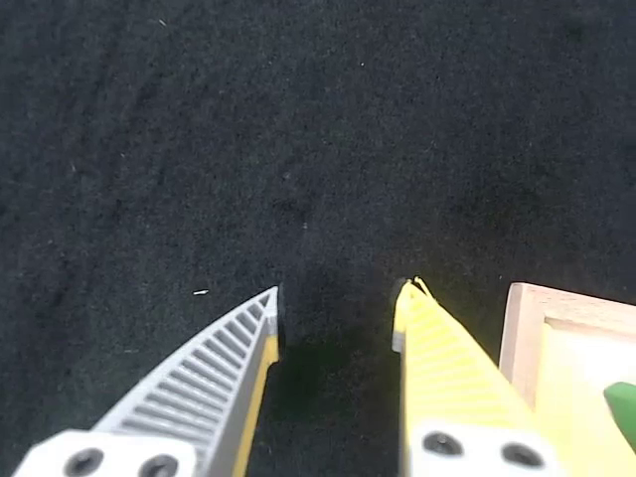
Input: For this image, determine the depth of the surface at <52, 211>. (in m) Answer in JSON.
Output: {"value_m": 0.143}
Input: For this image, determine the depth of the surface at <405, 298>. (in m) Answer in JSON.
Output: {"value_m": 0.131}
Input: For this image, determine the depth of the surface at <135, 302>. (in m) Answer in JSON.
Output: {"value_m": 0.142}
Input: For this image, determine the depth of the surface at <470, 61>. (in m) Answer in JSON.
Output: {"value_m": 0.170}
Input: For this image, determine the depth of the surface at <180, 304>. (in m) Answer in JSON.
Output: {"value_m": 0.144}
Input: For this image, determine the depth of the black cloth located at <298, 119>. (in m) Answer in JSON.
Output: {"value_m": 0.158}
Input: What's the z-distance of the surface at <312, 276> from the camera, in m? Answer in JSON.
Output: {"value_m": 0.151}
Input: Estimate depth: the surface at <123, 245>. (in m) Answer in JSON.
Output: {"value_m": 0.144}
